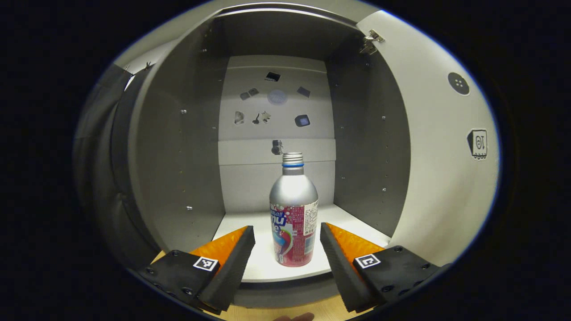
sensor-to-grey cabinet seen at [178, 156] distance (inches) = 6.6
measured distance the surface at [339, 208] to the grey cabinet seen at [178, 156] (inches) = 17.6
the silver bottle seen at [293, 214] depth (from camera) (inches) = 6.0
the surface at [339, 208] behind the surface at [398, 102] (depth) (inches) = 9.4
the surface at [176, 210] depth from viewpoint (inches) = 5.7
